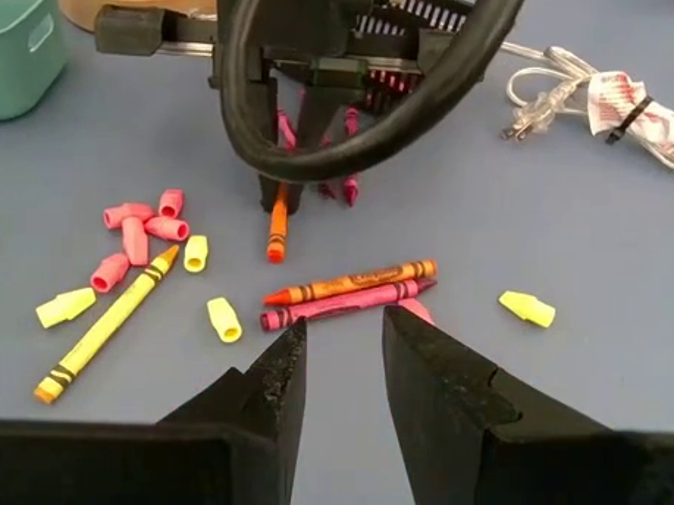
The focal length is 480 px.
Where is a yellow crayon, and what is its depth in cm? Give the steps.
Position in the image: (55, 382)
Endpoints: (40, 399), (178, 249)
Apparent size = √((178 - 40)² + (399 - 249)²) = 204 px
Physical size ≈ 8.9 cm
Depth = focal length × physical size / apparent size = 480 × 8.9 / 204 = 20.9 cm
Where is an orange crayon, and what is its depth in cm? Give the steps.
Position in the image: (417, 269)
Endpoints: (264, 300), (437, 266)
Apparent size = √((437 - 264)² + (300 - 266)²) = 176 px
Physical size ≈ 9.0 cm
Depth = focal length × physical size / apparent size = 480 × 9.0 / 176 = 24.5 cm
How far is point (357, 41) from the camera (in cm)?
23.1
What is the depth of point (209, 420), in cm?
5.8
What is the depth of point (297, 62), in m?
0.233
